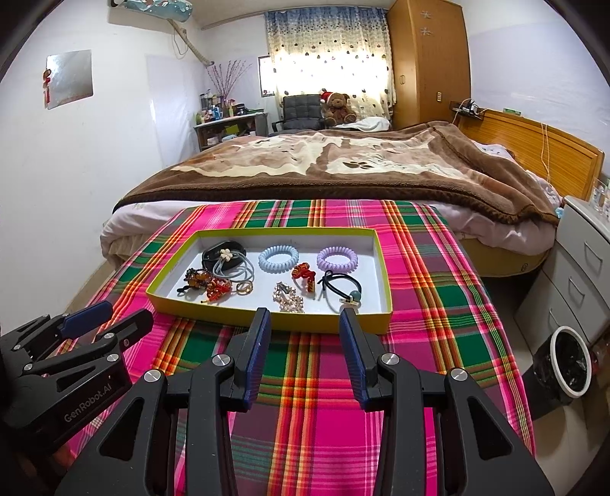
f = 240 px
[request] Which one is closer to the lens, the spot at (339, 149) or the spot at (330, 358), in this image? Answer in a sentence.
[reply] The spot at (330, 358) is in front.
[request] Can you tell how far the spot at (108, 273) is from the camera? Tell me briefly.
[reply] Depth: 115.7 centimetres.
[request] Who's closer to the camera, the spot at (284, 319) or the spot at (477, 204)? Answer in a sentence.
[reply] The spot at (284, 319) sits closer.
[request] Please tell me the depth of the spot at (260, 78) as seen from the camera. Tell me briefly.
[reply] 209.9 centimetres from the camera.
